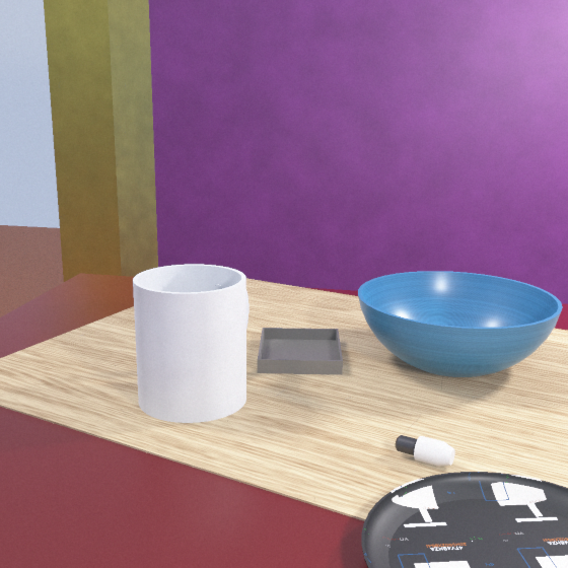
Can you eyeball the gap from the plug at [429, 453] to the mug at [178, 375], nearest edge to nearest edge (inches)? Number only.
4.7
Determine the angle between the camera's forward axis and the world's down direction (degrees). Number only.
74
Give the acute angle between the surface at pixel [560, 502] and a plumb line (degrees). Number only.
61
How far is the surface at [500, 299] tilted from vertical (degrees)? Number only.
24
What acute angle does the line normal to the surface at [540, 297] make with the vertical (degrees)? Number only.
75
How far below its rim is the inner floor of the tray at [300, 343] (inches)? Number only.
0.4
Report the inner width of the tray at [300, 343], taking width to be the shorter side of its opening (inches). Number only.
2.5
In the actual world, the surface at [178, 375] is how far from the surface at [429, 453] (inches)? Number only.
6.8
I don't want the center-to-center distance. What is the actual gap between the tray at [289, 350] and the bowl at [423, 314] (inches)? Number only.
1.2
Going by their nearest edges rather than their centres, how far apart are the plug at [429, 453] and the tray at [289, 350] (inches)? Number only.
5.0
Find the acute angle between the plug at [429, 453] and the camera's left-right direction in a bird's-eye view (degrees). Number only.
30
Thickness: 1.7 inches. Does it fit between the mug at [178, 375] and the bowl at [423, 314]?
yep
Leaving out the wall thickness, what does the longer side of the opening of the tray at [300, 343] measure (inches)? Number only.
2.9
